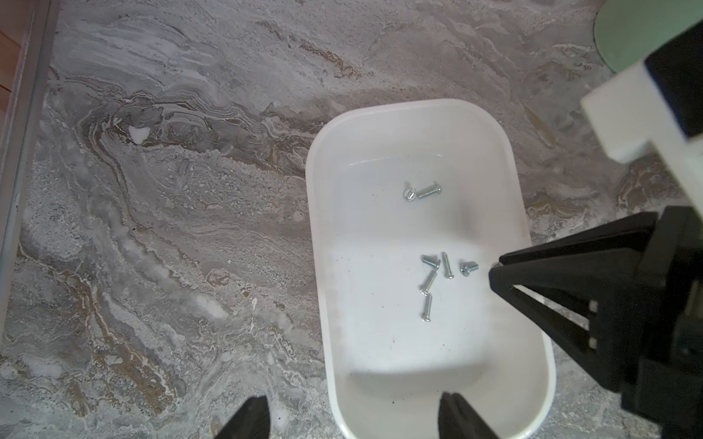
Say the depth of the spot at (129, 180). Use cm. 28.7 centimeters
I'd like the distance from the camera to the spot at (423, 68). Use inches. 12.3 inches
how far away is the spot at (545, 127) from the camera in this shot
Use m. 0.301 meters
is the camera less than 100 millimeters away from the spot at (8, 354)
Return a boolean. false
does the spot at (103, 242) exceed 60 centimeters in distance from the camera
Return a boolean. false
